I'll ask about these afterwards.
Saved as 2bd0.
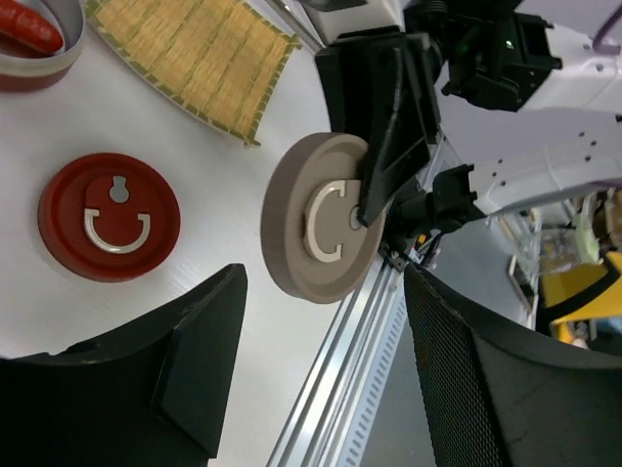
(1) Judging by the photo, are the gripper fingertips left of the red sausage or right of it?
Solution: right
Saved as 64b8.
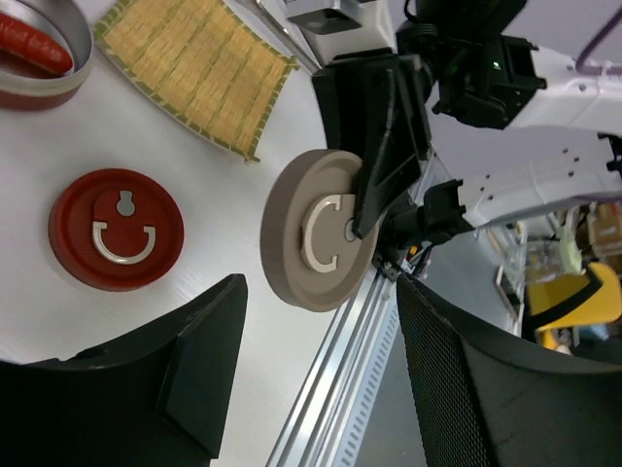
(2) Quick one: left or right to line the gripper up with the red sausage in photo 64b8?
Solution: left
